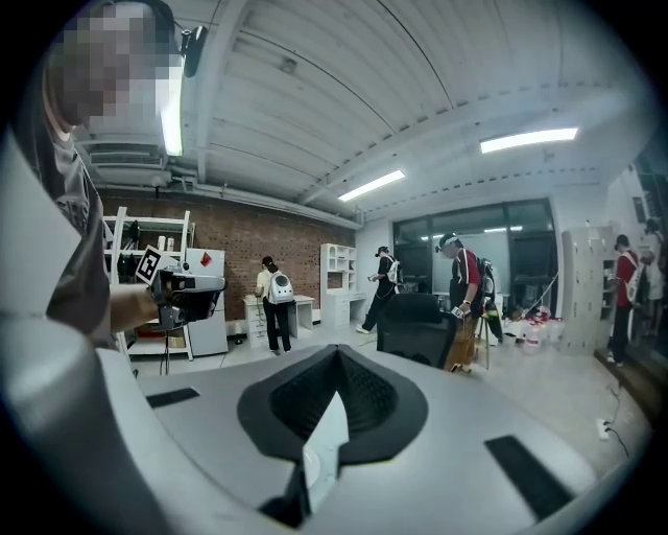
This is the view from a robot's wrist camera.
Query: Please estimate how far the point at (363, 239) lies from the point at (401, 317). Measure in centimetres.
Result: about 363.2 centimetres
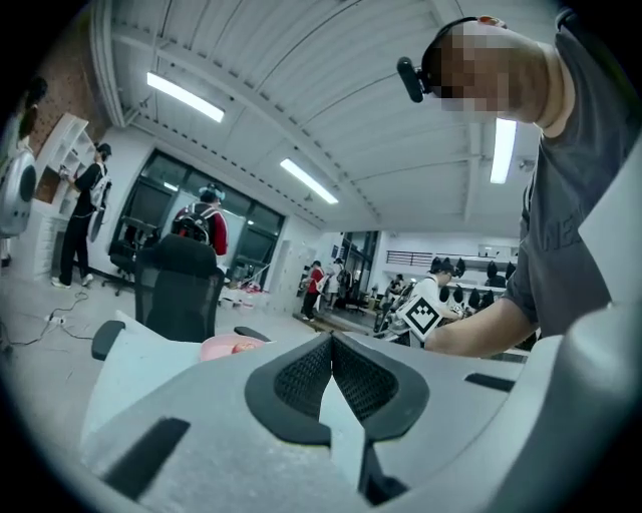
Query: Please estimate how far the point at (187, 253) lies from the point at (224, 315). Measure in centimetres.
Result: about 228.2 centimetres
